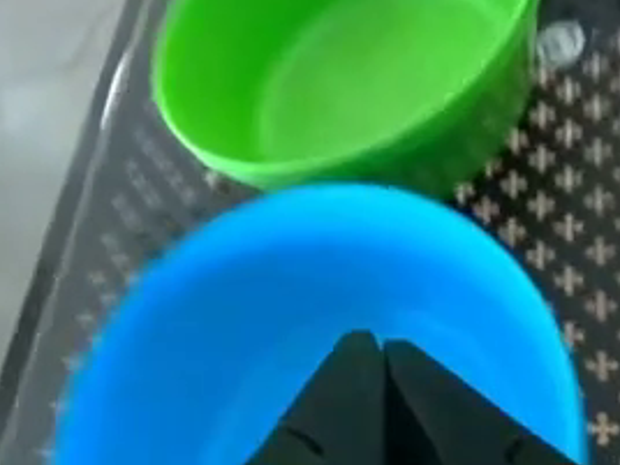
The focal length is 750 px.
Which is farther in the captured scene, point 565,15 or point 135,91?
point 135,91

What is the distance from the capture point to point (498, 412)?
0.080 metres

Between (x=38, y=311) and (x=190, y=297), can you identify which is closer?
(x=190, y=297)

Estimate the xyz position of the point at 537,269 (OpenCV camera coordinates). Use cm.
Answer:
(6.3, 1.0, 20.5)

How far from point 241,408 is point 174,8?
0.431 feet

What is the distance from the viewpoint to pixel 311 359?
211 millimetres

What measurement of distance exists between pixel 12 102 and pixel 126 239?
2.192m

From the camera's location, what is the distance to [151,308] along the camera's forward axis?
0.207 metres

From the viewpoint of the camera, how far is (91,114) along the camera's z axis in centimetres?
207.5

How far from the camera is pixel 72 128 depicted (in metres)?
2.078

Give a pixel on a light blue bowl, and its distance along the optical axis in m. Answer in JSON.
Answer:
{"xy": [267, 345], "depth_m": 0.216}

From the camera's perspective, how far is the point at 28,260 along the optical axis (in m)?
1.893

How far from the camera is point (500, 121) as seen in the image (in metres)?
0.211

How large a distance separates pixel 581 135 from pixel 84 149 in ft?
6.339

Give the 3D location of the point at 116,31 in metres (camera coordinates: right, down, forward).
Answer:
(-0.569, -0.592, 2.217)

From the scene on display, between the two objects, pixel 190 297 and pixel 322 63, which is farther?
pixel 322 63

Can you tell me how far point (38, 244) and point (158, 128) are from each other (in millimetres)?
1724

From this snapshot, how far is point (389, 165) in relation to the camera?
0.191 meters
